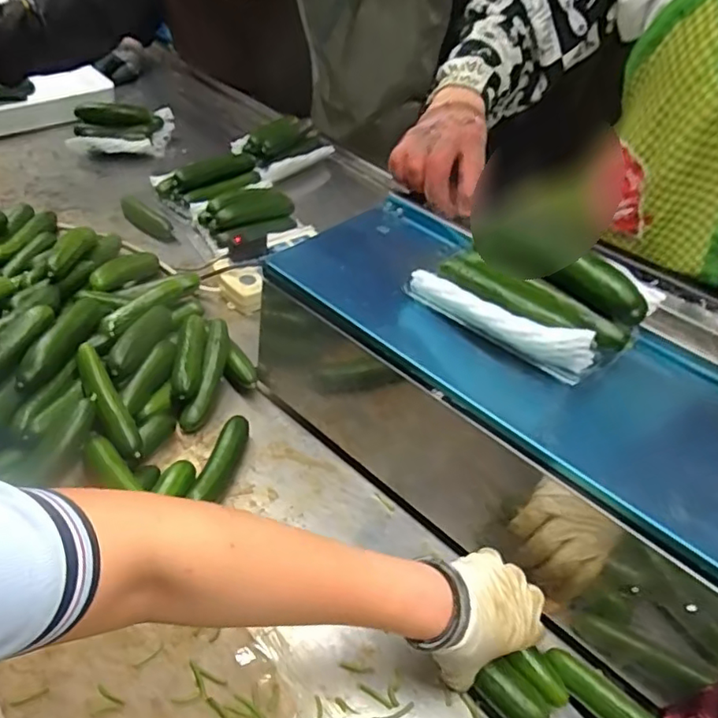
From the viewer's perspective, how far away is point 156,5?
1096 millimetres

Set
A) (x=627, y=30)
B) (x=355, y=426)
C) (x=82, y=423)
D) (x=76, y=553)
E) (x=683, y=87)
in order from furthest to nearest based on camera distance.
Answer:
1. (x=627, y=30)
2. (x=683, y=87)
3. (x=355, y=426)
4. (x=82, y=423)
5. (x=76, y=553)

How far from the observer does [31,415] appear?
51.0 centimetres

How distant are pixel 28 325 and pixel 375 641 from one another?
1.471ft

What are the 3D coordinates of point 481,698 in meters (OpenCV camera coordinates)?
(0.098, 0.278, 0.444)

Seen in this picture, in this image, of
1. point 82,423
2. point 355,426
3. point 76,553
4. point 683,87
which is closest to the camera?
point 76,553

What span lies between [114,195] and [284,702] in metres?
0.846

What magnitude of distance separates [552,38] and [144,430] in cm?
65.7

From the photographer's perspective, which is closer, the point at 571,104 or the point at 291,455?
the point at 291,455

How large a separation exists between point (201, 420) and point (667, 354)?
43.1cm

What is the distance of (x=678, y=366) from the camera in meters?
0.537

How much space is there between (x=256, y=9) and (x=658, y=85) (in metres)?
0.793

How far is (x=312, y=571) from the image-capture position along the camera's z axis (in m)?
0.333

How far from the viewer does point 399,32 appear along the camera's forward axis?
1.670m

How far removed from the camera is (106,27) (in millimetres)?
919

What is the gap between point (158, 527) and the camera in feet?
0.921

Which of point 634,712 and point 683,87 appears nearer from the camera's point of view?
point 634,712

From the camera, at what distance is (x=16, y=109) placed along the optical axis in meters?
1.042

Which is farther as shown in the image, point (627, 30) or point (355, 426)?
point (627, 30)

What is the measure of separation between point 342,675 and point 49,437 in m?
0.345

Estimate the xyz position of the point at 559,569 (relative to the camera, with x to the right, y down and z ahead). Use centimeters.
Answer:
(16.4, 18.3, 49.6)

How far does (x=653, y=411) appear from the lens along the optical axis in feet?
1.677

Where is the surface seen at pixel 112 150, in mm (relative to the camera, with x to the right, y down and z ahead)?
(-449, -360, 1029)
